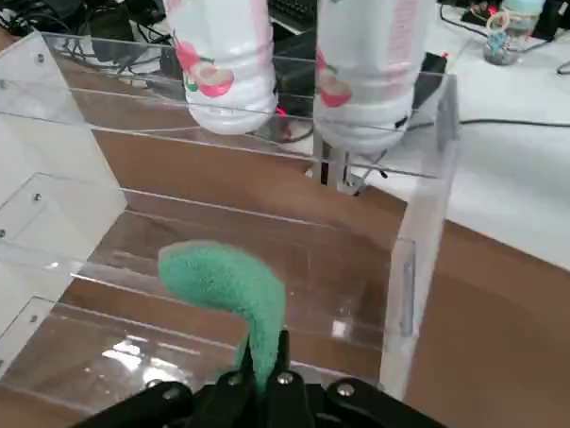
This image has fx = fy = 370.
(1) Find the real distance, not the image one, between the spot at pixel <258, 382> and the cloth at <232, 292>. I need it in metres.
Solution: 0.039m
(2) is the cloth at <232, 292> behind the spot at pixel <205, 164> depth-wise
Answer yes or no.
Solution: No
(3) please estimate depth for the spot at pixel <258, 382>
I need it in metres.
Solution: 0.111m
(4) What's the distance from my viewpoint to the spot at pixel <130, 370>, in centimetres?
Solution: 33.6cm
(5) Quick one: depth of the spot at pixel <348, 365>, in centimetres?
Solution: 33.7cm
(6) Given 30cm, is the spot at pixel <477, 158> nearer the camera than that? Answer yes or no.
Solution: No
